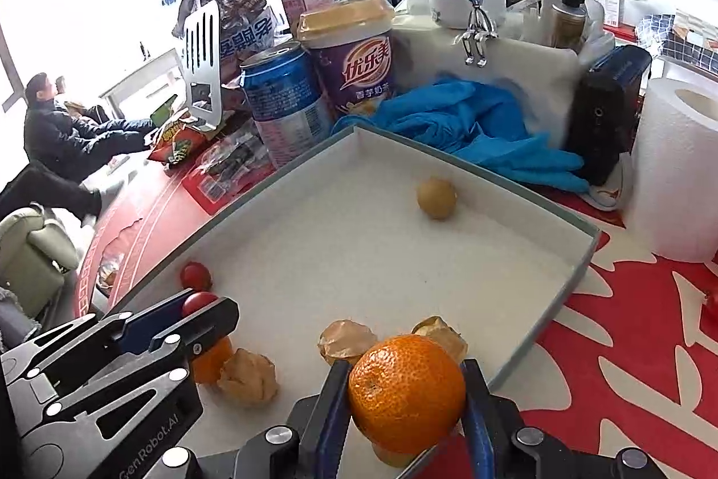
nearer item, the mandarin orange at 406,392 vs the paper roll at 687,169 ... mandarin orange
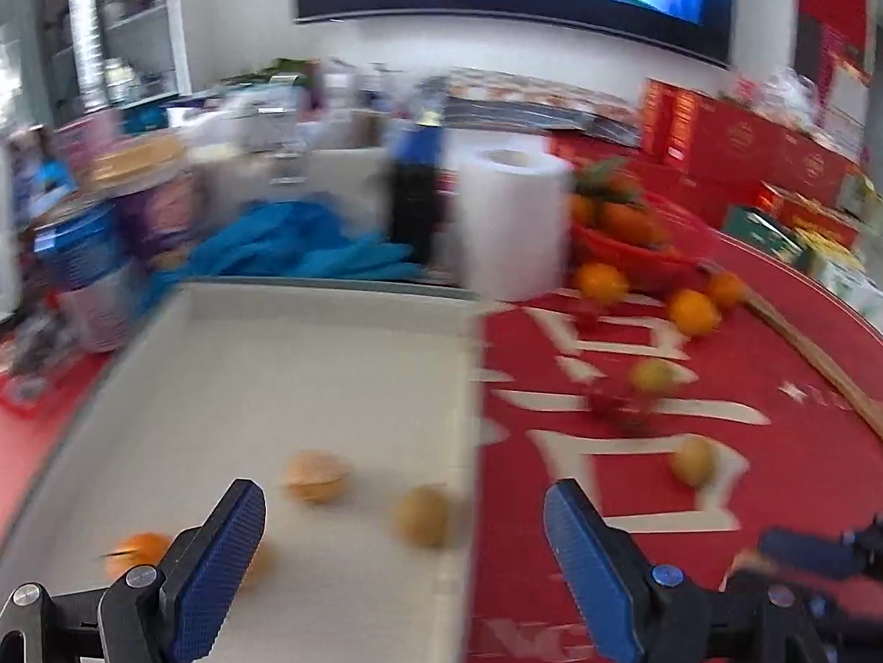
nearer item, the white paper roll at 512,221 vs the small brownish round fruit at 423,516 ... small brownish round fruit
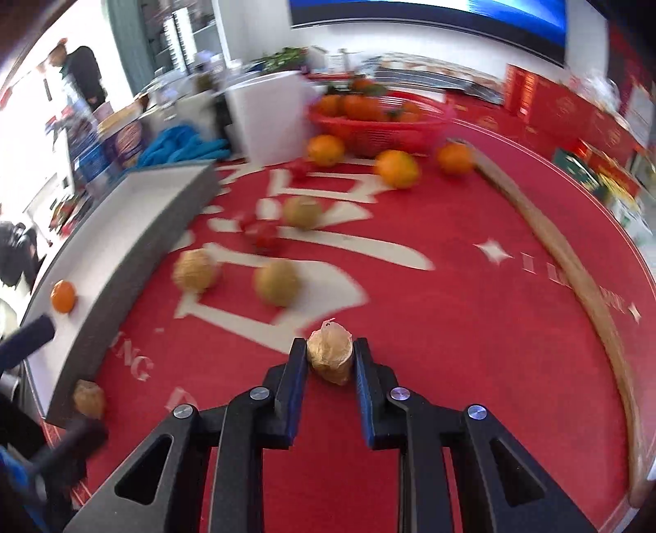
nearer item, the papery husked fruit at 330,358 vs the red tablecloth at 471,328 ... papery husked fruit
